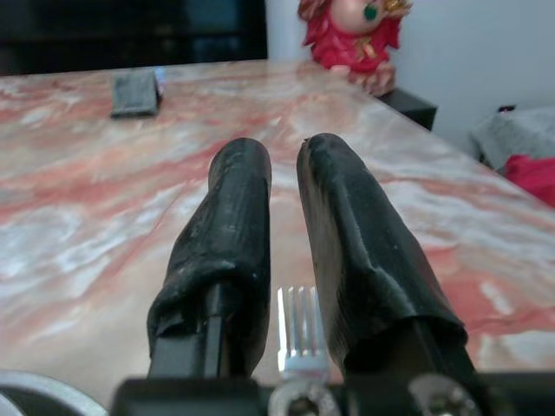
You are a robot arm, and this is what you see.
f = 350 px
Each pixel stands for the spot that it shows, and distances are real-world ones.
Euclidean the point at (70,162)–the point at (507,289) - 16.1 inches
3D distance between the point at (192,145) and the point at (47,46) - 32.8 inches
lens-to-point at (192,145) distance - 16.0 inches
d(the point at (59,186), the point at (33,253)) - 3.9 inches
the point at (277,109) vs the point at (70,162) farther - The point at (277,109)
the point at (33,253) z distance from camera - 9.9 inches
